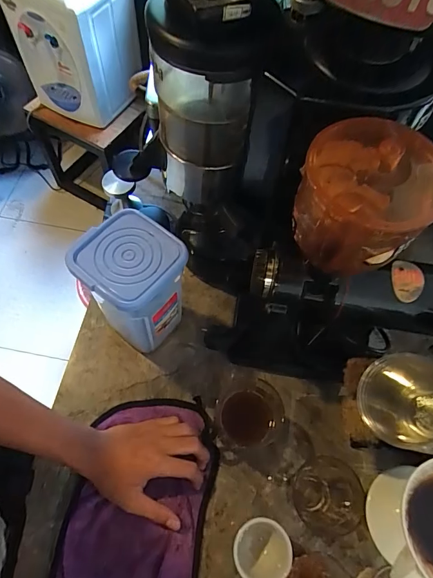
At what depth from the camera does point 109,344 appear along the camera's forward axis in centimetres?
55.6

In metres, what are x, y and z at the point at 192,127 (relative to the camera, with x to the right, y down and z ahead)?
(-0.026, -0.174, 0.407)

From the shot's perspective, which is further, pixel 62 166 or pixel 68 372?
pixel 62 166

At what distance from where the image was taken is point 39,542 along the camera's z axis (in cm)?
44.3

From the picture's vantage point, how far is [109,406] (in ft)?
1.699

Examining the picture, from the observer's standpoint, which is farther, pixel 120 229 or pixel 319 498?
pixel 319 498

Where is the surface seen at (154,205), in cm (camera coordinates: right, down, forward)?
(-11.4, -15.3, 68.3)

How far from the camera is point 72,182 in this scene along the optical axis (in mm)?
1774

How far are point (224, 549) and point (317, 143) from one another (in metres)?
0.460

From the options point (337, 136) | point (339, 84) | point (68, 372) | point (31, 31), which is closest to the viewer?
point (337, 136)

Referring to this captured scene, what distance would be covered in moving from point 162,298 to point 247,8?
28.0cm

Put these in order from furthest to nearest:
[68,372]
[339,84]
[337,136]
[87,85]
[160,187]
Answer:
[87,85] > [160,187] > [68,372] > [339,84] > [337,136]

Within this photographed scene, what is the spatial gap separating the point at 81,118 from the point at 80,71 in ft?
0.646

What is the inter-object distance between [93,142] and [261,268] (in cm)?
125.6

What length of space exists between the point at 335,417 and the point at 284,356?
4.24 inches

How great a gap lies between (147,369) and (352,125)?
407 mm

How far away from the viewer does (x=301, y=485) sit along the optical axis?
48.4cm

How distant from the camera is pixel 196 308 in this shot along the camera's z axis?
597 mm

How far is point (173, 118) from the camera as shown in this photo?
1.312 ft

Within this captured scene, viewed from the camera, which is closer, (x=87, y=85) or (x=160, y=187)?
(x=160, y=187)

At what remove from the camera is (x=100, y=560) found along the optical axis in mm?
431

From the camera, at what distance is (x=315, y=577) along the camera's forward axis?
420 millimetres

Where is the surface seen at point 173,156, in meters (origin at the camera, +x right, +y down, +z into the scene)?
(-0.050, -0.152, 0.431)
